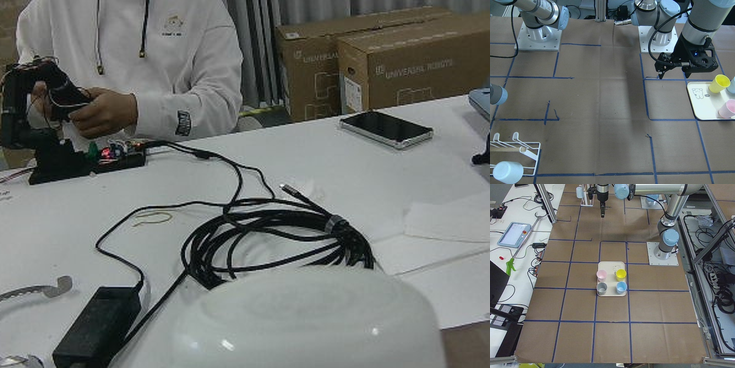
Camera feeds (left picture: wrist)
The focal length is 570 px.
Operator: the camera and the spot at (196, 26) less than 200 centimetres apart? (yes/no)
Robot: Yes.
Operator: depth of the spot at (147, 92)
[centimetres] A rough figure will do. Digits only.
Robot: 133
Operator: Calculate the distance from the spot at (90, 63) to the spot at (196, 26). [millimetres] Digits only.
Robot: 273
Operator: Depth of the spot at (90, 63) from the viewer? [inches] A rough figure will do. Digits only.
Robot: 55
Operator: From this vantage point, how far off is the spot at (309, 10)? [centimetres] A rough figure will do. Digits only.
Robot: 318
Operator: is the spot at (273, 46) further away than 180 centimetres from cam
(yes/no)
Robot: Yes.
